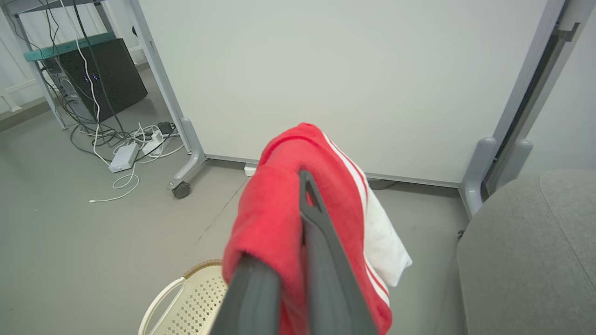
[INFO] deeper object, pixel (185, 110) vs the black box at (92, 70): The black box at (92, 70).
[INFO] distant one of pixel (367, 78), pixel (386, 146): Pixel (386, 146).
[INFO] pixel (456, 312) z distance from camera: 18.5 inches.
[INFO] distance between pixel (511, 130) and pixel (185, 110): 38.9 inches.
[INFO] proximity winner pixel (511, 130) vs pixel (476, 284): Pixel (476, 284).
